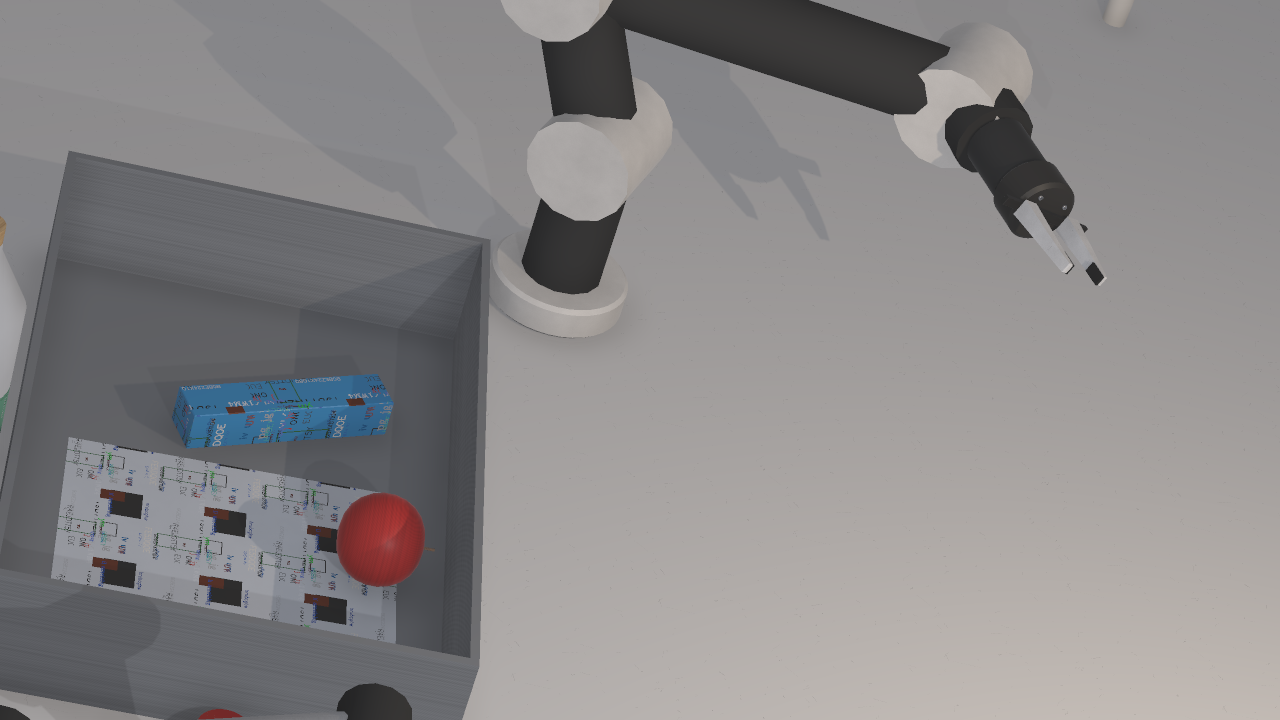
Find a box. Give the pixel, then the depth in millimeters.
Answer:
[281, 410], 3242 millimeters

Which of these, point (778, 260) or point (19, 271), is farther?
point (778, 260)

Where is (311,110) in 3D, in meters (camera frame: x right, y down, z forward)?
(-0.337, -0.256, 3.711)

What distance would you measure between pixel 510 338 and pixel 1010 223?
496 millimetres

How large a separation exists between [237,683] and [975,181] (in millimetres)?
1316

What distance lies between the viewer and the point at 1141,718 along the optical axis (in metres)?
3.291

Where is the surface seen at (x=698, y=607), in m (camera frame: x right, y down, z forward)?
(0.052, 0.222, 3.246)

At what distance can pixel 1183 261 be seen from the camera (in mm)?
3934

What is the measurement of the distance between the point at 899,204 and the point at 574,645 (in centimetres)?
88.9

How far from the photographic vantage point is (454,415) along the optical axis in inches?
131.38

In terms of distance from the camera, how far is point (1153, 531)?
352.4 centimetres

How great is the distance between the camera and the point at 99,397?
3.249 metres

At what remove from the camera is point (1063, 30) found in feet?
14.013

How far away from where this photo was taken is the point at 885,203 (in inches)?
152.17

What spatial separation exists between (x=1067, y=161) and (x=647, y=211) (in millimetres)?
564

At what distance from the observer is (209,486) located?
3.192 metres

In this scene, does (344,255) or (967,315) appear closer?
(344,255)

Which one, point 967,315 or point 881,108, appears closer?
point 881,108
